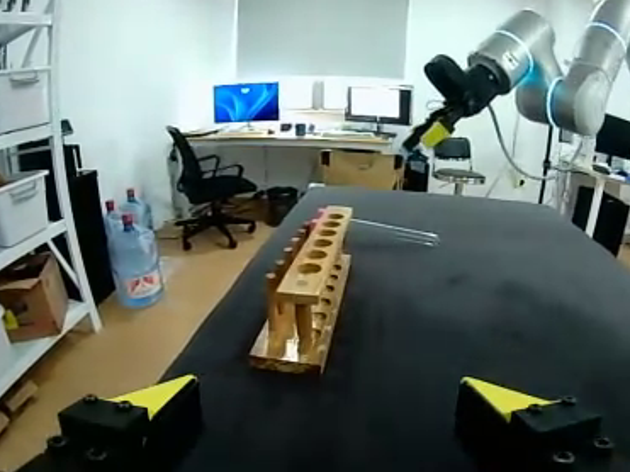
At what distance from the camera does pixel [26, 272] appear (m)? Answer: About 1.132 metres.
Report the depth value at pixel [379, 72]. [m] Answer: About 2.667 metres.
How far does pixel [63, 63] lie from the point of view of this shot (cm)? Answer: About 153.2 centimetres.
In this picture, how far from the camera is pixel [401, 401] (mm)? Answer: About 269 millimetres.
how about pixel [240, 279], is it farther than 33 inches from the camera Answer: No.
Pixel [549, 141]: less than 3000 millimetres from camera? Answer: Yes.
